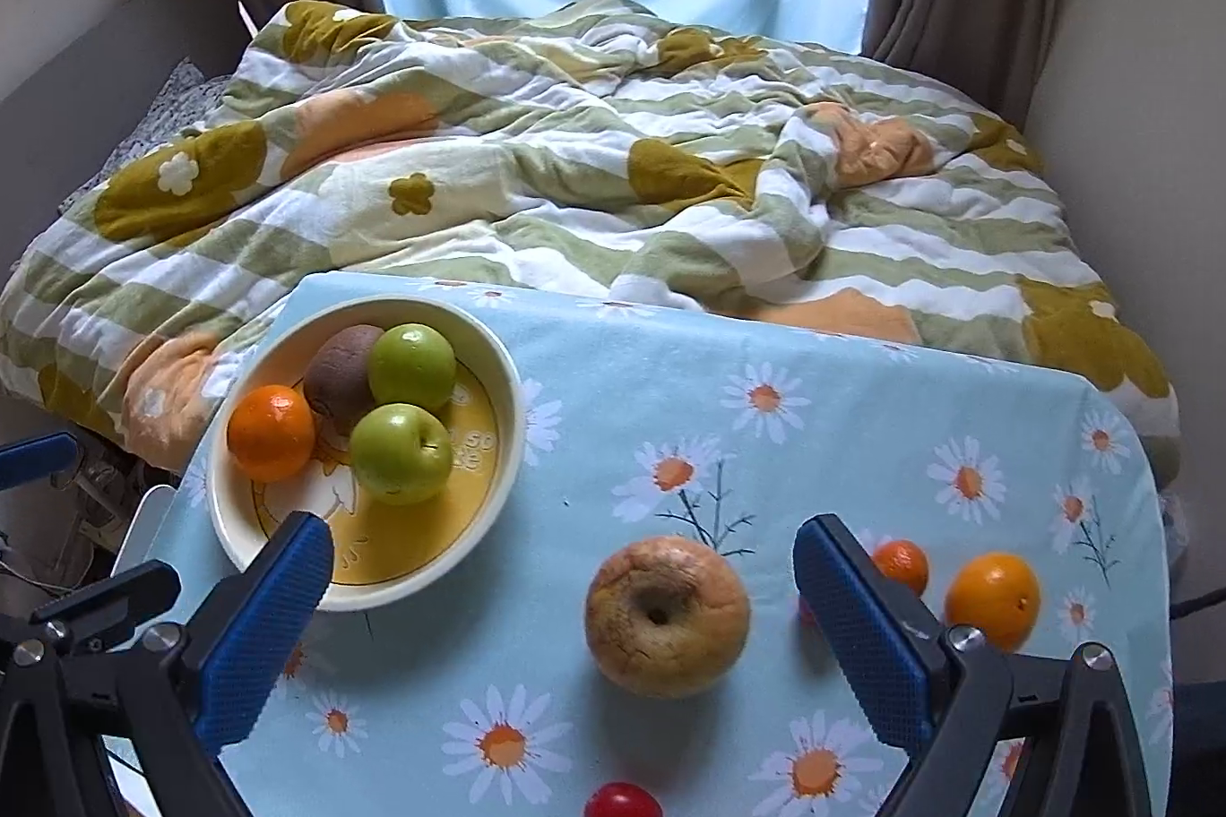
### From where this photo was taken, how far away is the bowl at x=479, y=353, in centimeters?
32.1 centimeters

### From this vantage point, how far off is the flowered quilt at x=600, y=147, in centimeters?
70.1 centimeters

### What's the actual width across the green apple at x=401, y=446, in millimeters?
52 millimeters

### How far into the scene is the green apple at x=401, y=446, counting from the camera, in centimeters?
25.6 centimeters

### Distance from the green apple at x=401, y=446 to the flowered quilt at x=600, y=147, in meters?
0.571 meters

